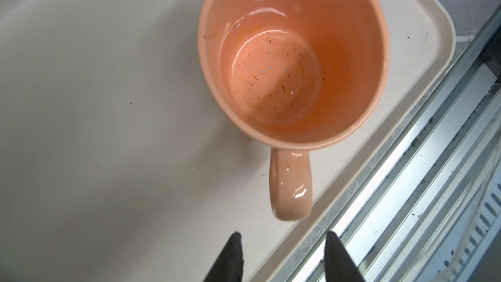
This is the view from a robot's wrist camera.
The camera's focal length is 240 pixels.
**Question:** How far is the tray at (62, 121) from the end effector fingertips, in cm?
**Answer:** 18.6 cm

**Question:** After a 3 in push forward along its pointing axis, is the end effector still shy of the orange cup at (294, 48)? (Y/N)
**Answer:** Y

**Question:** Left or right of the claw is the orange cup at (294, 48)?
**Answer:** right

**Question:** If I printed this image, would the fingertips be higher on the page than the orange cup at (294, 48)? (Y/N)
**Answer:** N

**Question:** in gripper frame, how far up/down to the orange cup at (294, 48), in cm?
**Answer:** up 4.3 cm

